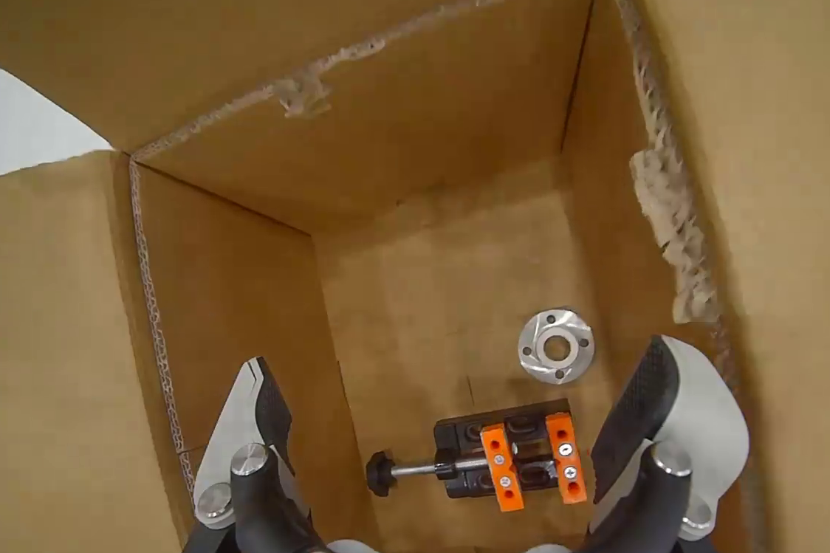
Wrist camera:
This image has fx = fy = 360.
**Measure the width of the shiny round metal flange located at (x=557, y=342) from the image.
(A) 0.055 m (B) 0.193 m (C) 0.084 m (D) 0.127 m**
A

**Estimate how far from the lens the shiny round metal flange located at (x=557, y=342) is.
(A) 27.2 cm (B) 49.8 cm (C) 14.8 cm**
A

